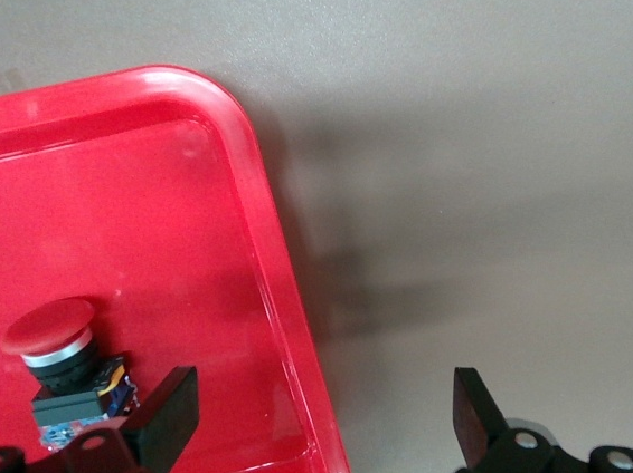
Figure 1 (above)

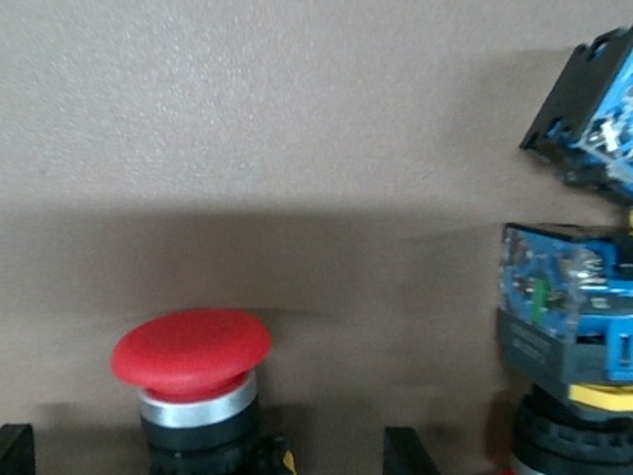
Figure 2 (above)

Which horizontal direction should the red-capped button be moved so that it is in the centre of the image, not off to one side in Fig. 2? right
